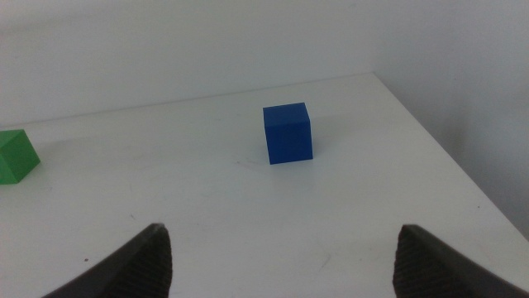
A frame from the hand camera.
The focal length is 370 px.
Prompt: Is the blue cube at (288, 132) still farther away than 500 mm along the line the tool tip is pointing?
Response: Nope.

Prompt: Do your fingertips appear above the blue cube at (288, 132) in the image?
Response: Nope.

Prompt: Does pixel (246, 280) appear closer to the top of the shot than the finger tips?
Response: Nope.

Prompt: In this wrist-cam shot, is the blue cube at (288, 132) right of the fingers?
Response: Yep.

